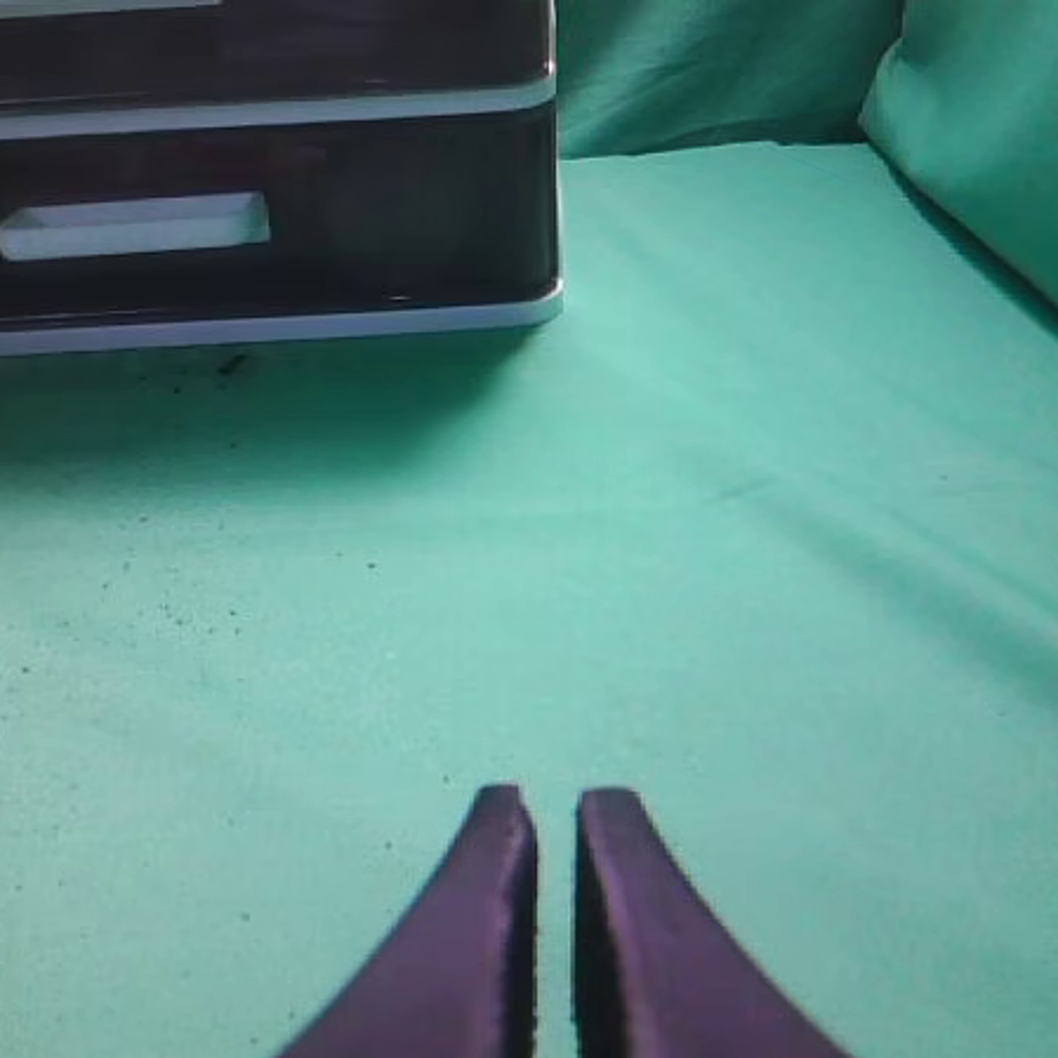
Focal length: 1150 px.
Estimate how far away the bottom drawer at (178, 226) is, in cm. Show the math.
True size: about 8.6 cm
Endpoints: (172, 132), (186, 339)
Size in the image = sqrt((186 - 172)^2 + (339 - 132)^2) = 207 px
Distance from the camera = focal length * true size / size in the image = 1150 * 8.6 / 207 = 47.8 cm
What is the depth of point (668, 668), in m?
0.337
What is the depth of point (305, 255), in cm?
47.2
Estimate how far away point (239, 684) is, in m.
0.343
